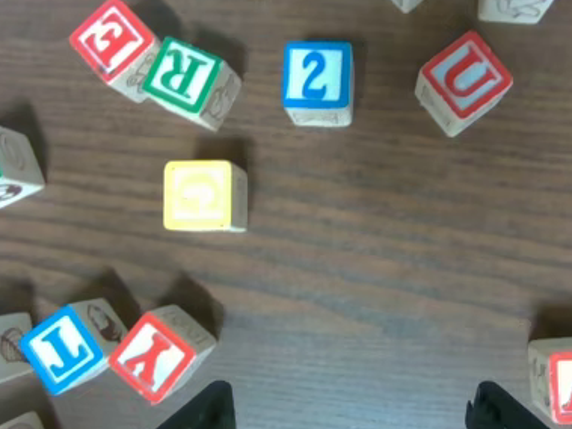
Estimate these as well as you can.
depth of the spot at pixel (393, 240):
0.24 meters
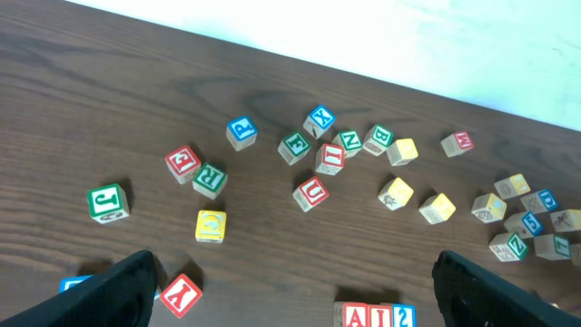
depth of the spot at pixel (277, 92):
0.45 meters
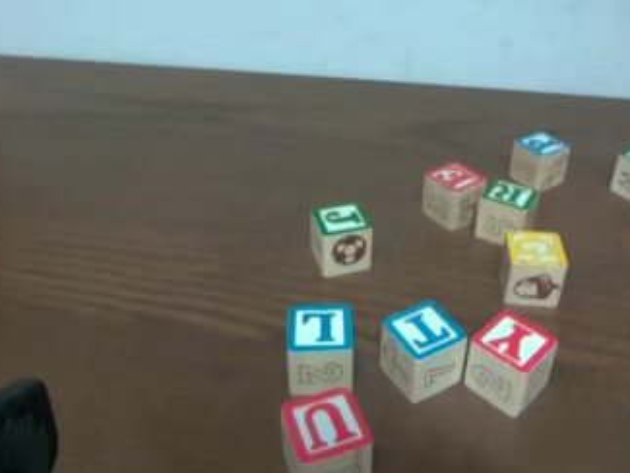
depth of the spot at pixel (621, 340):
0.33 meters
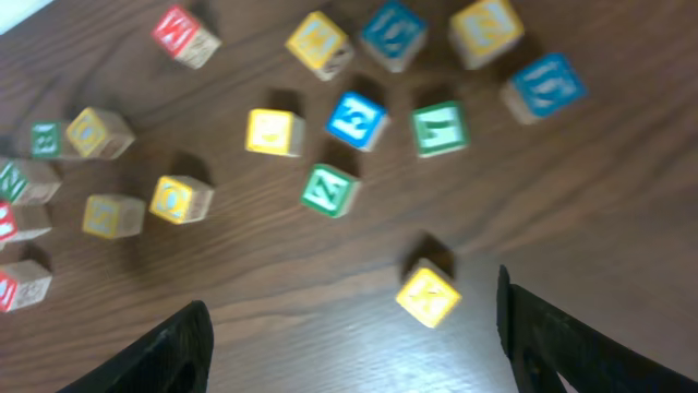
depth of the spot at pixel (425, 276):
0.23 meters
